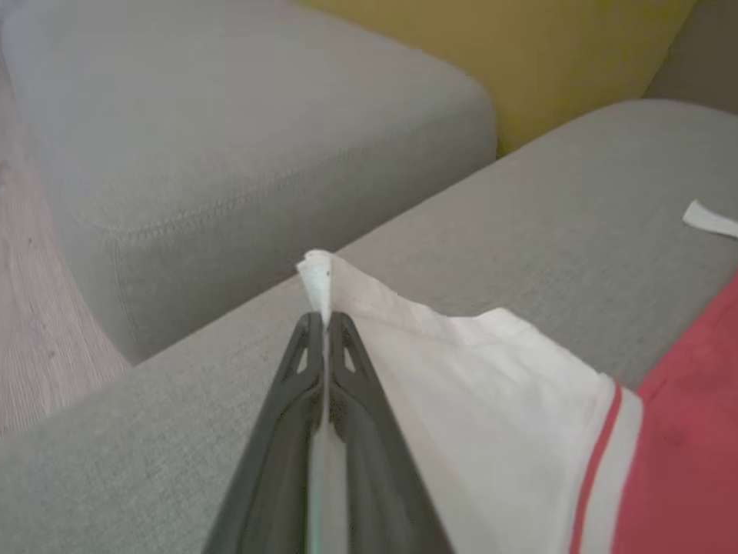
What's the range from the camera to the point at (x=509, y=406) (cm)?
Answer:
Close to 15.5 centimetres.
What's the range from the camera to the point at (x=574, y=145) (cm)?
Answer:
Close to 37.2 centimetres.
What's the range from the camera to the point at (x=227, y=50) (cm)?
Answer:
Close to 50.2 centimetres.
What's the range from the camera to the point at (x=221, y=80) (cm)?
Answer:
Close to 43.8 centimetres.
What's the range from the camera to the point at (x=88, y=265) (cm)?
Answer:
Close to 32.1 centimetres.
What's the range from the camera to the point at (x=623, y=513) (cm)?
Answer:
Close to 13.5 centimetres.
